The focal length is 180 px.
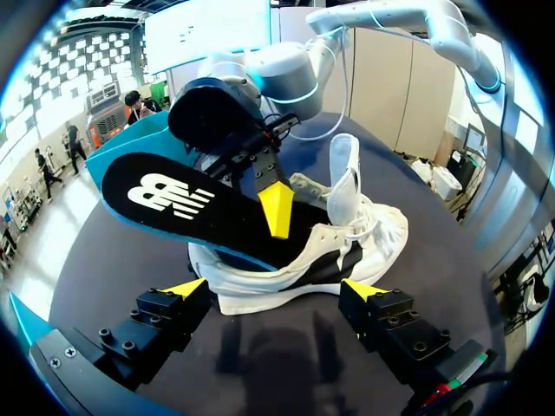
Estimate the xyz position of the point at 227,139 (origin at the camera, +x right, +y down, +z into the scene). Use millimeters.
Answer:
(-48, -73, 168)

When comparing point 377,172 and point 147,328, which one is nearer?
point 147,328

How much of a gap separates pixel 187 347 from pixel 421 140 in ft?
10.051

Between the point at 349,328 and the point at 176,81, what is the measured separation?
1925 millimetres

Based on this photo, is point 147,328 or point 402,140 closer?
point 147,328

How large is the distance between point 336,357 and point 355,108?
2.341m

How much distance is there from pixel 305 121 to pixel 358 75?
159.5cm

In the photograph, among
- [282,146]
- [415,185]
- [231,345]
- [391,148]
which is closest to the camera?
[231,345]

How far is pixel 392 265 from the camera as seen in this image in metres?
0.226

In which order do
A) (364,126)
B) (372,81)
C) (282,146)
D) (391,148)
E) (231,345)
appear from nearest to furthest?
1. (231,345)
2. (282,146)
3. (372,81)
4. (364,126)
5. (391,148)

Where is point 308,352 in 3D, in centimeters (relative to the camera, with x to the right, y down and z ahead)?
(3.5, 15.2, 15.4)

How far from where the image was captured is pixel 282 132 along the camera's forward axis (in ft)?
0.537

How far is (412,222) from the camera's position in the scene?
0.287 meters

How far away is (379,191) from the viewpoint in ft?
1.166

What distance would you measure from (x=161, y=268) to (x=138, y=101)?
2.338 metres

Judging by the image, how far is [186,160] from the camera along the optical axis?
1.312 ft

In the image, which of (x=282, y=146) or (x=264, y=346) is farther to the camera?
(x=282, y=146)

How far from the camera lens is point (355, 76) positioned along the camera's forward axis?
1495mm

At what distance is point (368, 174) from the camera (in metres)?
0.403

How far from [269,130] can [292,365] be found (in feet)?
0.798

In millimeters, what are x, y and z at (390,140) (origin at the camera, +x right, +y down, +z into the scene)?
(1577, -984, 2026)

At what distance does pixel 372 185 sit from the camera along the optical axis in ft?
1.224

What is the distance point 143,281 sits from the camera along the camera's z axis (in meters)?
0.211
